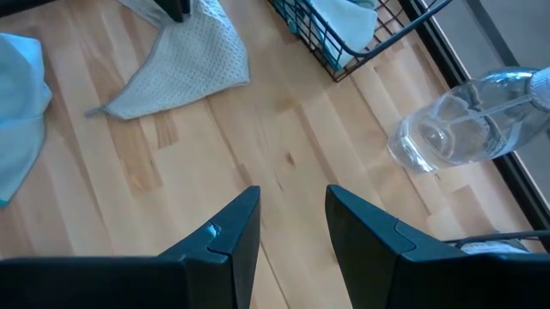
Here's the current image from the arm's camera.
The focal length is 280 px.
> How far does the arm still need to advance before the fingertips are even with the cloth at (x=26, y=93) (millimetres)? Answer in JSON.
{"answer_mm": 280}
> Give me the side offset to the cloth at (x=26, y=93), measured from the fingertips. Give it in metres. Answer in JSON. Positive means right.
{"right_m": -0.35}
